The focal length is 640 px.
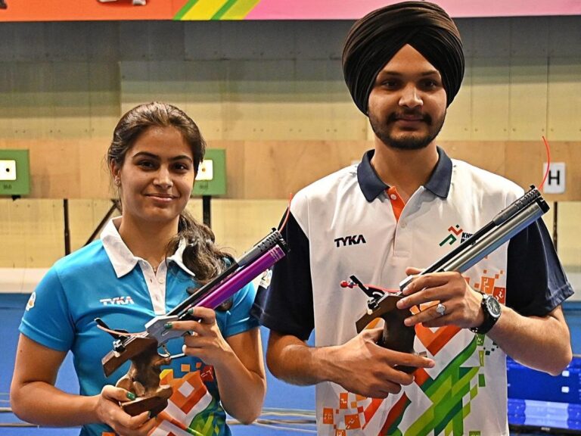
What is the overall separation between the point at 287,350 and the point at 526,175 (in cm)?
451

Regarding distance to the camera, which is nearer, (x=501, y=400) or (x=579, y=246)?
(x=501, y=400)

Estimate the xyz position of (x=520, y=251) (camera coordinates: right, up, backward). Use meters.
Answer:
(0.46, -0.07, -1.30)

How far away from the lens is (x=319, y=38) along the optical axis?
605 centimetres

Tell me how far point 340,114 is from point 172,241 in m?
4.79

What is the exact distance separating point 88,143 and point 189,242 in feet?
15.0

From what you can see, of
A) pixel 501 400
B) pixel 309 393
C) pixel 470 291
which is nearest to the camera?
pixel 470 291

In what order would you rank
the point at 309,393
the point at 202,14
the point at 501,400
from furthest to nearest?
1. the point at 202,14
2. the point at 309,393
3. the point at 501,400

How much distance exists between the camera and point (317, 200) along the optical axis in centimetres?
135

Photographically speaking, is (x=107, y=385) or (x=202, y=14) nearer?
(x=107, y=385)

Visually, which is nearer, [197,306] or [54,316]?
[197,306]

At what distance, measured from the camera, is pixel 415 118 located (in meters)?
1.23

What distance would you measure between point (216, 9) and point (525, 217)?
4.95 metres

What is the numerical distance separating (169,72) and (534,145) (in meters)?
3.39

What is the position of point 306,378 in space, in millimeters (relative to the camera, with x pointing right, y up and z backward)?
(32, -315, -1260)

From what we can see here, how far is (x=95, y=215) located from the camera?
6406mm

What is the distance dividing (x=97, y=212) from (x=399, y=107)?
559 centimetres

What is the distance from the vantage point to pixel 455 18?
5844 millimetres

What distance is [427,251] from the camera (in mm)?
1313

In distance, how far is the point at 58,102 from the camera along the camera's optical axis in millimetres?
6297

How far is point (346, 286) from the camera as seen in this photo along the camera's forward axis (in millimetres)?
1324

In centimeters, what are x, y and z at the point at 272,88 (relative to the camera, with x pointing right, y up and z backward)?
(-17, 124, -616)

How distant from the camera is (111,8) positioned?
17.9 ft
